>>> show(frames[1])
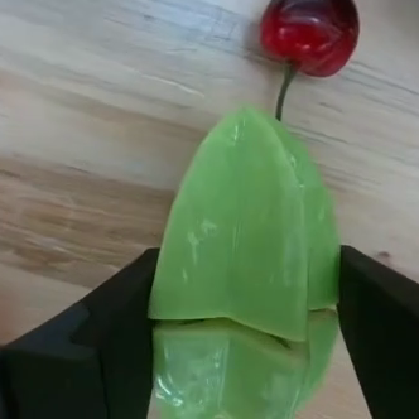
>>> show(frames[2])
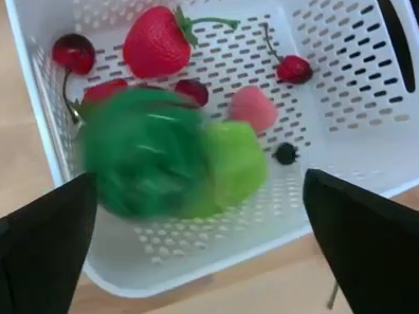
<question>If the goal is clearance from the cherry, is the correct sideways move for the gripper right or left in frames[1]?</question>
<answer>left</answer>
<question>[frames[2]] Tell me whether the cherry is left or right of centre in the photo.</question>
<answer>left</answer>
